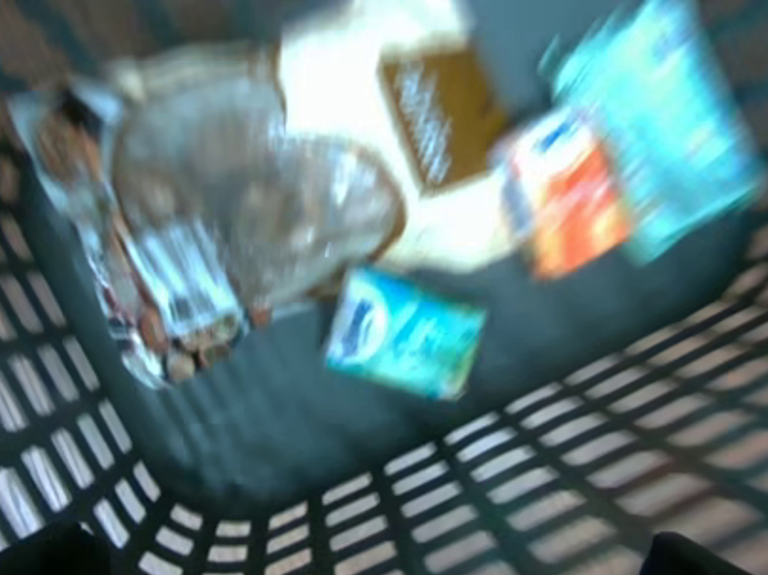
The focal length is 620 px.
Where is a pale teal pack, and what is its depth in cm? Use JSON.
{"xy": [640, 76], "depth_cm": 31.1}
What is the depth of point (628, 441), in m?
0.26
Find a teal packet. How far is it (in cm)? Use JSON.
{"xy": [405, 331], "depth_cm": 31.1}
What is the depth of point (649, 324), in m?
0.34
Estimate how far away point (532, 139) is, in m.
0.30
